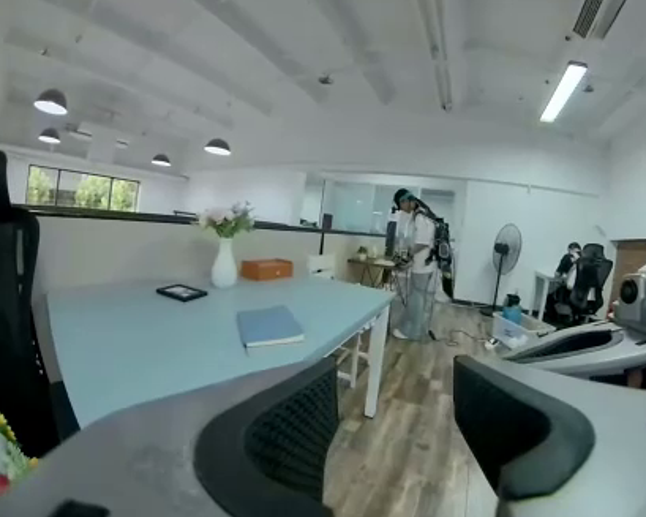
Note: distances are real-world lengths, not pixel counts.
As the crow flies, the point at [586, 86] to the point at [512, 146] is 1.8 meters.
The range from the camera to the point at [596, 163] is 2.0 meters.
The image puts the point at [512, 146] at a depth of 2.8 meters.
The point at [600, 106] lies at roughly 1.4 meters from the camera.
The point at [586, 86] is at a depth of 1.1 meters.
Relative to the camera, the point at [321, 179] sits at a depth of 5.1 meters.
